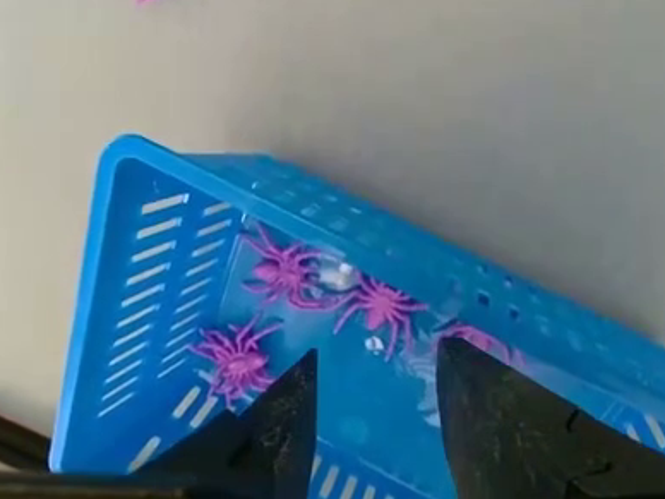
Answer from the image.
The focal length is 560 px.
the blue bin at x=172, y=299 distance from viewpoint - 16 cm.
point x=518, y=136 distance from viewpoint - 15 cm.
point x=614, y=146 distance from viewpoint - 14 cm.
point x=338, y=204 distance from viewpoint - 14 cm.
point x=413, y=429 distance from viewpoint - 19 cm.
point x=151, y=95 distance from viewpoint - 17 cm.
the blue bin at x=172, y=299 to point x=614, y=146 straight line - 13 cm.
